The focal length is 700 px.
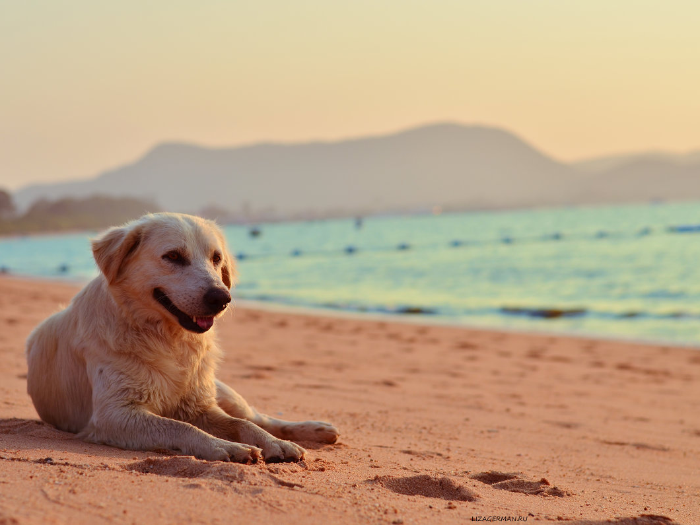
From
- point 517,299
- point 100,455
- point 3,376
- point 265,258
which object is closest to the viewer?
point 100,455

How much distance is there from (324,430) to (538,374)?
5070 mm

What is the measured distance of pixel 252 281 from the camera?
27022mm

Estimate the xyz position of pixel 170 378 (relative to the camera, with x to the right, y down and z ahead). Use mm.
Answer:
(-1076, 695, 4169)

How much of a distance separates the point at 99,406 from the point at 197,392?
0.58m

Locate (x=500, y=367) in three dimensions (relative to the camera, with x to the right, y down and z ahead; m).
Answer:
(1.99, 1.38, 9.30)

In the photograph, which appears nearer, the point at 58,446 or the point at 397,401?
the point at 58,446

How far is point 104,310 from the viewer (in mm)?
4318

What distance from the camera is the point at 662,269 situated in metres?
25.5

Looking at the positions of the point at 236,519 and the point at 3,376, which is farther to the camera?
the point at 3,376

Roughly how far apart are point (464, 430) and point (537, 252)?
35.2m

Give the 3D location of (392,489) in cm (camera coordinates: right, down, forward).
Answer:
(20, 107, 332)

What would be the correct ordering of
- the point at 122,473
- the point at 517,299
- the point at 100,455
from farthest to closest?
the point at 517,299, the point at 100,455, the point at 122,473

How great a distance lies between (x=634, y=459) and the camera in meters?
4.90

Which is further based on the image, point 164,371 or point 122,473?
point 164,371

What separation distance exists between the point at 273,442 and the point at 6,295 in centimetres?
1510

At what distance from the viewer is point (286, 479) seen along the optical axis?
3125 millimetres

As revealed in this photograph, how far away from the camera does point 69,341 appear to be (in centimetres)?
456

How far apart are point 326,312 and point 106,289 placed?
12.9 meters

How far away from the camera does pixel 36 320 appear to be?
38.8 ft

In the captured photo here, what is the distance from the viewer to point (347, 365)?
346 inches

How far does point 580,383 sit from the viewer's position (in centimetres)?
838

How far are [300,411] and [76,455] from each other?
8.19ft
